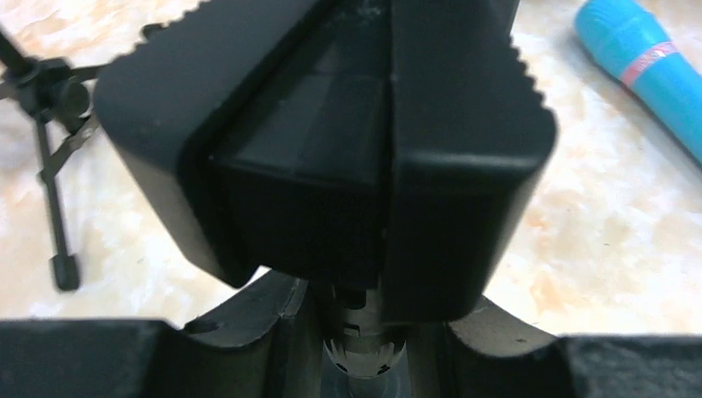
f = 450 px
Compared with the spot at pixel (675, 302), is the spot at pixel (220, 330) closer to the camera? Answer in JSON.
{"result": true}
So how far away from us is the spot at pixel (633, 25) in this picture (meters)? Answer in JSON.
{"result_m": 0.305}
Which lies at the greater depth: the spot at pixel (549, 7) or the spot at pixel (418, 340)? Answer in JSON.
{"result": "spot at pixel (549, 7)"}
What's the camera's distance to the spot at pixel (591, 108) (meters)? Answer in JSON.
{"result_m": 0.319}
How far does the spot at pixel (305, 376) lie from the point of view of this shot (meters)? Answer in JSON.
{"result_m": 0.084}
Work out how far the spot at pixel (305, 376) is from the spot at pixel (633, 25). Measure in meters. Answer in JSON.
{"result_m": 0.338}
